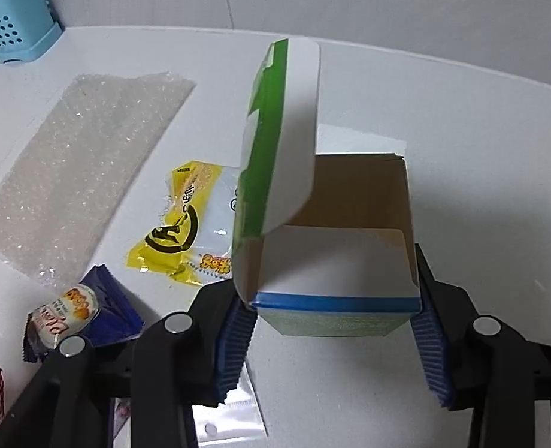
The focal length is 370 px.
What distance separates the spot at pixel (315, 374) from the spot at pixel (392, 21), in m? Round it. It comes to 0.29 m.
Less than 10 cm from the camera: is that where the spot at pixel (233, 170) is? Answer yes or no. No
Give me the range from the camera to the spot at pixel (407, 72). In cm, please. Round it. It's about 30 cm away.
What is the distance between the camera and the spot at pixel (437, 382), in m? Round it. Looks like 0.07 m.
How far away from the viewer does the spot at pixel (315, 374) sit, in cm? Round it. Looks like 20 cm.
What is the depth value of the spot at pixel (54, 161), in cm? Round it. About 32 cm from the camera.
